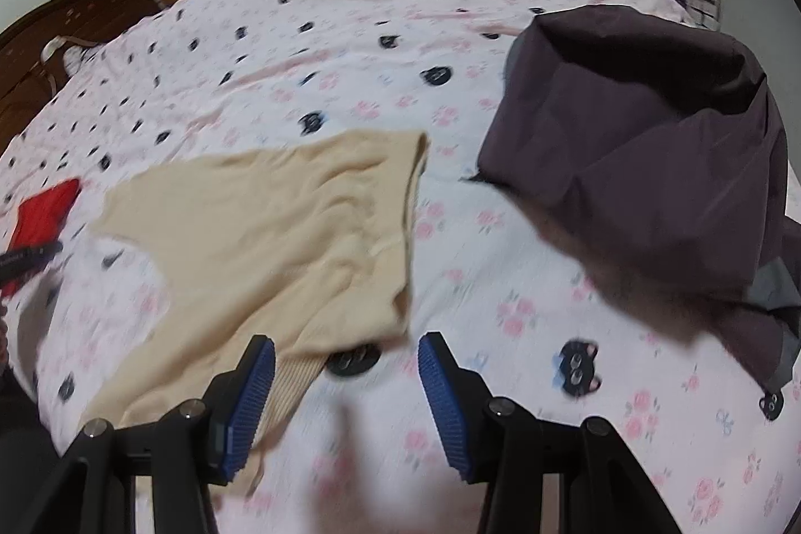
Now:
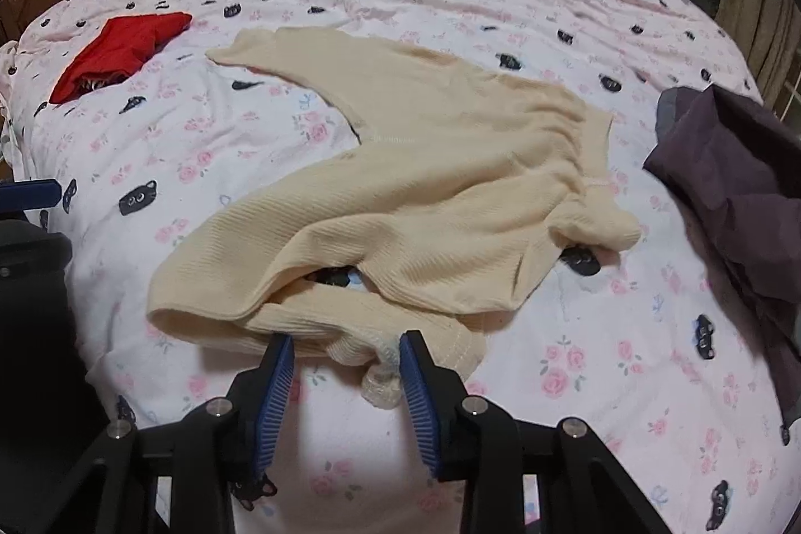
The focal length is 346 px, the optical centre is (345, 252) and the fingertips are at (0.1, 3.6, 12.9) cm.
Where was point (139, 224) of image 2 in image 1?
[71, 410]
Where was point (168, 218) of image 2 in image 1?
[82, 403]
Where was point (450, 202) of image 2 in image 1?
[229, 343]
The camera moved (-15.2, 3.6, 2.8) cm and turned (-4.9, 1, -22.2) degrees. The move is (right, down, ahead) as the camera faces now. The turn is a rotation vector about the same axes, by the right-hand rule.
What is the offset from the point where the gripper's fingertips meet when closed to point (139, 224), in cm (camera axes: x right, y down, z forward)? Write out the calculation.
Same point in image 1: (71, 410)
Lens distortion: too large to triangulate
Depth ~ 18.4 cm
Right of the camera ~ -12.7 cm
Down from the camera ~ -1.7 cm
Offset = (right, down, depth) - fingertips = (-12.7, -1.7, 18.4) - (0.1, 3.6, 12.9) = (-12.8, -5.3, 5.5) cm
Between the fingers? no
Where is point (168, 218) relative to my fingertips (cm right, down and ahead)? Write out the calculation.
Same point in image 1: (82, 403)
Lens distortion: too large to triangulate
Depth ~ 18.4 cm
Right of the camera ~ -10.5 cm
Down from the camera ~ -2.0 cm
Offset = (right, down, depth) - fingertips = (-10.5, -2.0, 18.4) - (0.1, 3.6, 12.9) = (-10.6, -5.6, 5.5) cm
Between the fingers? no
